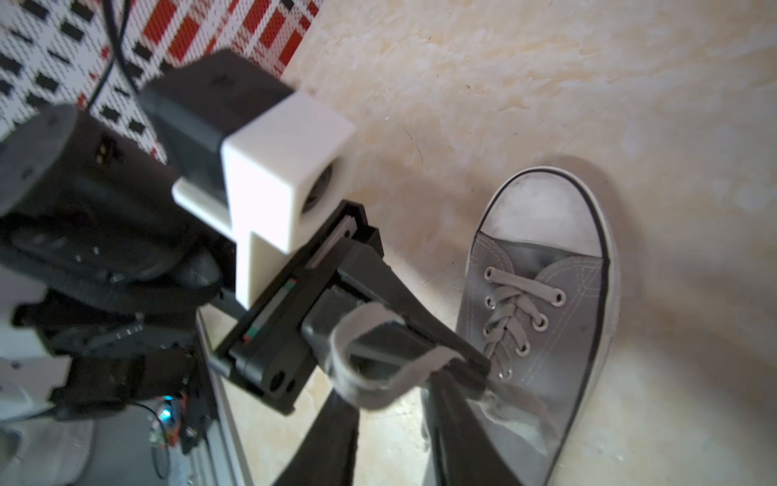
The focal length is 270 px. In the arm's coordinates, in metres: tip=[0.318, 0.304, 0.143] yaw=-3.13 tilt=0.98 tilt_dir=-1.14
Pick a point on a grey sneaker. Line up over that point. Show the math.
Grey sneaker: at (538, 312)
Spot straight below the gripper: (485, 379)
Offset right in the picture ≈ 0.044 m
Offset up in the picture ≈ 0.034 m
Picture right, in the arm's axes = (cos(yaw), sin(yaw)) = (cos(-3.13), sin(-3.13)) = (-1.000, -0.012)
Picture up, in the arm's axes = (-sin(yaw), cos(yaw)) = (0.012, -1.000)
Move = offset right × picture right + offset up × picture up = 0.044 × (-1.000, -0.012) + 0.034 × (0.012, -1.000) = (-0.044, -0.035) m
New position = tip + move = (0.318, 0.304) + (-0.044, -0.035) = (0.274, 0.269) m
Length of the move = √((-0.044)² + (-0.035)²) = 0.056 m
Lined up already (within 0.02 m)? 0.056 ≥ 0.02, so no
